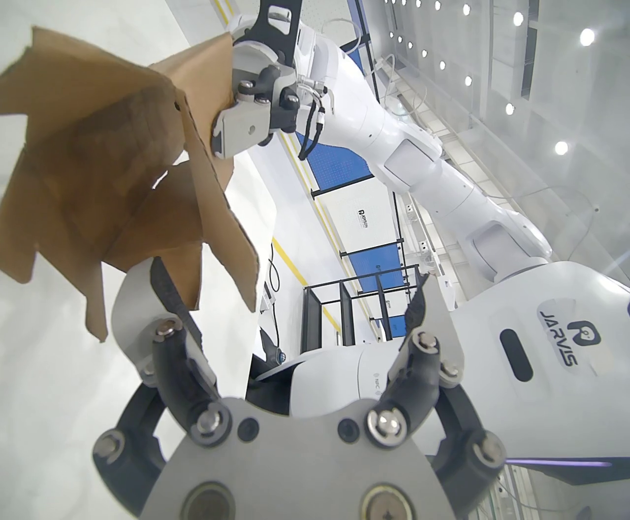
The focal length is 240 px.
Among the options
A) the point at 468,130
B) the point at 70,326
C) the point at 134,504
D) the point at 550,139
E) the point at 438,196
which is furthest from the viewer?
the point at 468,130

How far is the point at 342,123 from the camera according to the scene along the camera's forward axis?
0.32 m

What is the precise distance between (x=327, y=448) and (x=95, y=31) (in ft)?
1.48

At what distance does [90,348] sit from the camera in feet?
0.65

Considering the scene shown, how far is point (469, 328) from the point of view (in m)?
0.36

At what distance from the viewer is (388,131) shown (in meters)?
0.35

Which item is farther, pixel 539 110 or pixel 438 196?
pixel 539 110

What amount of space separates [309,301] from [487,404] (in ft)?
6.80

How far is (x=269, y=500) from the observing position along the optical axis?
1.74 inches

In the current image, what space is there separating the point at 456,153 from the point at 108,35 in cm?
599.1

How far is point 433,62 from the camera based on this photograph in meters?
4.63

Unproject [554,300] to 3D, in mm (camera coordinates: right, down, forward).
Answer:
(336, 47, 289)

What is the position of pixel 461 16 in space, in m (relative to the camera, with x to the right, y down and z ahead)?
(2.674, -4.138, 3.482)

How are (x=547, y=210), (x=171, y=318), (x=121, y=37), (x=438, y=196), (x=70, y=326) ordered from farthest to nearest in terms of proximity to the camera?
(x=547, y=210) → (x=438, y=196) → (x=121, y=37) → (x=70, y=326) → (x=171, y=318)

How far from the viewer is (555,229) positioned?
3.19 m

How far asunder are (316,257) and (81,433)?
286.8cm

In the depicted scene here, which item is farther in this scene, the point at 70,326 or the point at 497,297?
the point at 497,297

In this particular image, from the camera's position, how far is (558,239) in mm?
3180

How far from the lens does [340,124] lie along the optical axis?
1.045 feet

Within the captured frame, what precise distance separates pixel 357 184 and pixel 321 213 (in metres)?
0.69

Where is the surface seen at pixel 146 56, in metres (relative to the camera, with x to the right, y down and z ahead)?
(-0.226, -0.305, 0.319)

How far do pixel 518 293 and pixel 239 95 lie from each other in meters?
0.43

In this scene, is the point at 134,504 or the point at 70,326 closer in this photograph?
the point at 134,504
